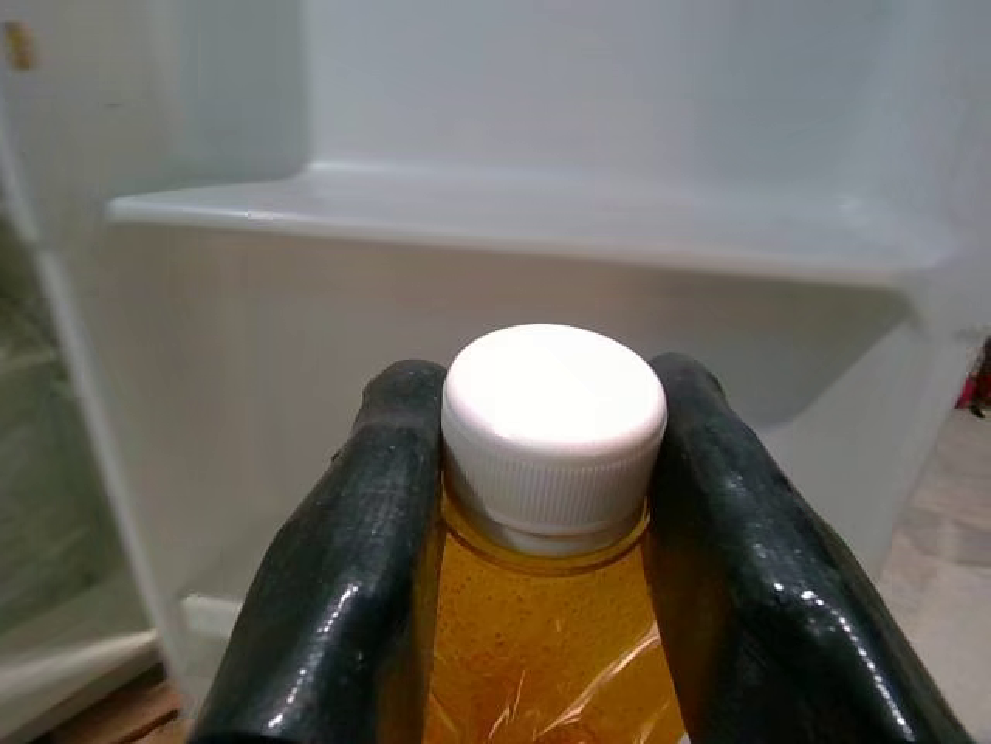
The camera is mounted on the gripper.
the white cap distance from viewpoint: 7.0 cm
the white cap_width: 2.6 cm
